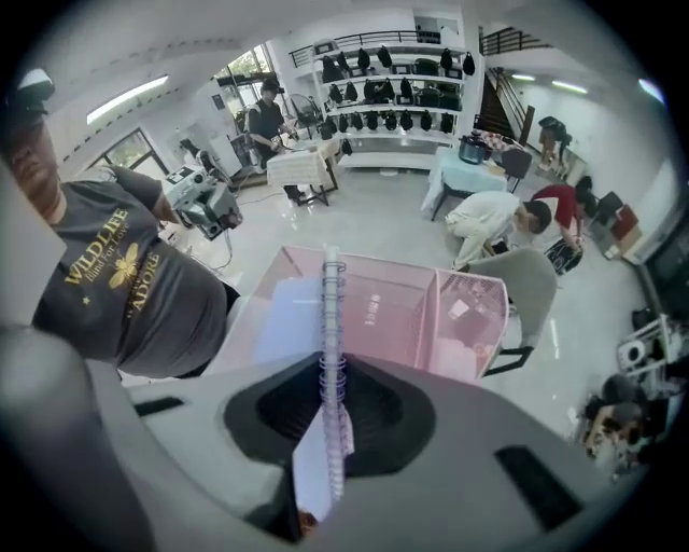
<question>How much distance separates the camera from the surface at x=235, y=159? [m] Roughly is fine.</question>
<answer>3.16 meters.</answer>
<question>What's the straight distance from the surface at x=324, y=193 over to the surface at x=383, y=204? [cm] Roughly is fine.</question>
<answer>76 centimeters.</answer>
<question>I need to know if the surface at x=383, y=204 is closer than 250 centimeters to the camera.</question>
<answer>Yes.</answer>
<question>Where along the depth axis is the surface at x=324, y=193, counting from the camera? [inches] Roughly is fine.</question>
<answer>77 inches.</answer>
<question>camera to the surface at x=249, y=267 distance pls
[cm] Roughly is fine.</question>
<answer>177 centimeters.</answer>
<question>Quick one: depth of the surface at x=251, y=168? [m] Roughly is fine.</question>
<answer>3.33 meters.</answer>
